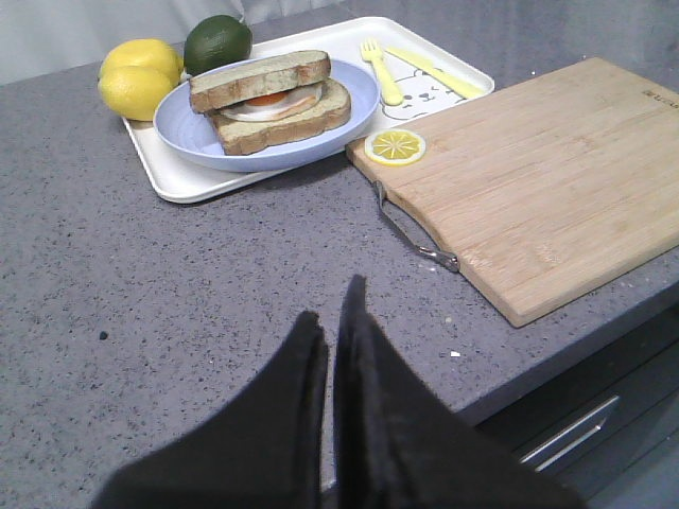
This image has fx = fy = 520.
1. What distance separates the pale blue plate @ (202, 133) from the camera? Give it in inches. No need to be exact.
21 in
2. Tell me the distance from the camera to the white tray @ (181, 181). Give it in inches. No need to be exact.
19 in
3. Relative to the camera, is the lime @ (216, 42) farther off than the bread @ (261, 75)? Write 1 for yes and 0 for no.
1
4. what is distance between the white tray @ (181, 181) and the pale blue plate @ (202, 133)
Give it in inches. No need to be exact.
3 in
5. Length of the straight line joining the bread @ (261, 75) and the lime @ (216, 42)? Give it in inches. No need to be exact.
6 in
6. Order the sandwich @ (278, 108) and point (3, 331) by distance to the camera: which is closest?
point (3, 331)
